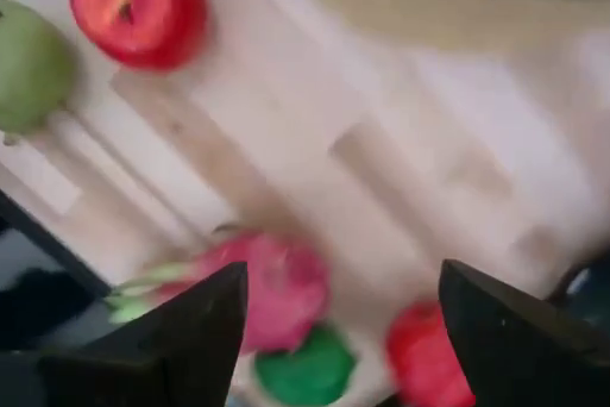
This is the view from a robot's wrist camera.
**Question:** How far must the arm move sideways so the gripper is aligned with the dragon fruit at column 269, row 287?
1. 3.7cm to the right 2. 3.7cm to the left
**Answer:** 2. 3.7cm to the left

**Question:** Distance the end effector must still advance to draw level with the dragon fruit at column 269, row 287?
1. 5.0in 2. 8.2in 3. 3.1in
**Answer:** 1. 5.0in

